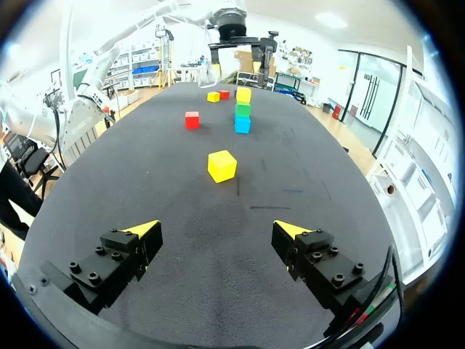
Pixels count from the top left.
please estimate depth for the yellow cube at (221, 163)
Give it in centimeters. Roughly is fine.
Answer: 20
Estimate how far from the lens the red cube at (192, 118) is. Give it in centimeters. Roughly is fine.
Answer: 32
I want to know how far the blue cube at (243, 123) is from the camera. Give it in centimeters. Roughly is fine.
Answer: 32
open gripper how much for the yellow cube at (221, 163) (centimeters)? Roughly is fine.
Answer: 4
